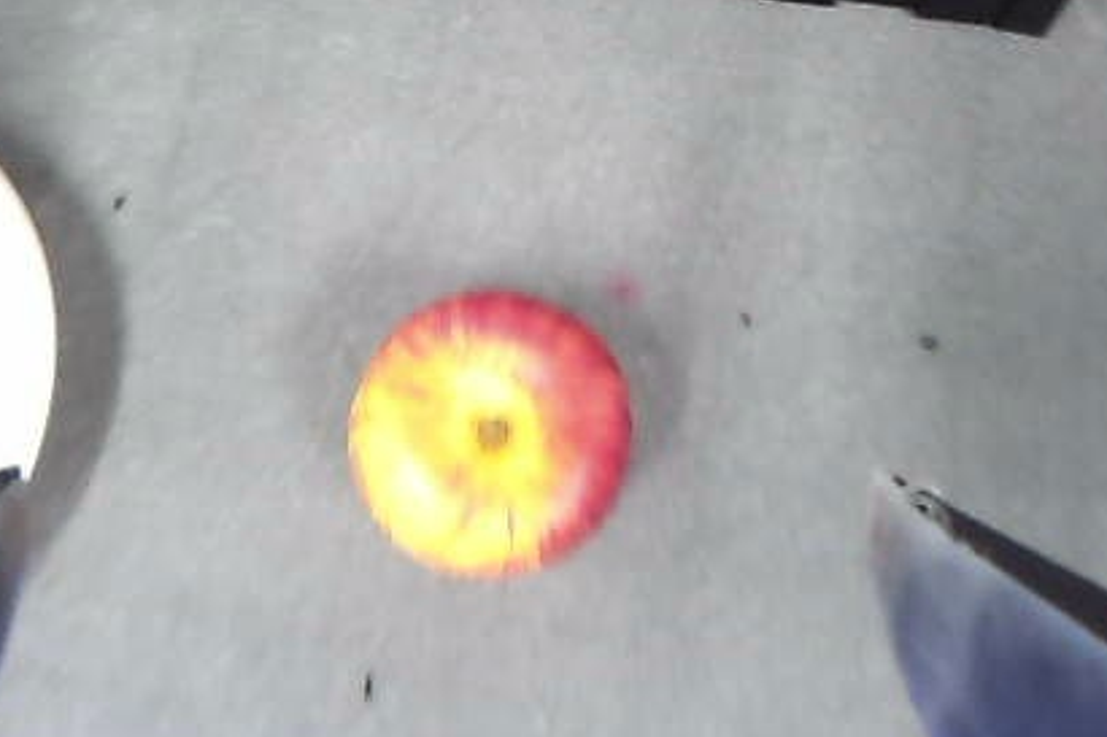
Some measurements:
the apple width (real): 0.068 m
the apple depth value: 0.292 m
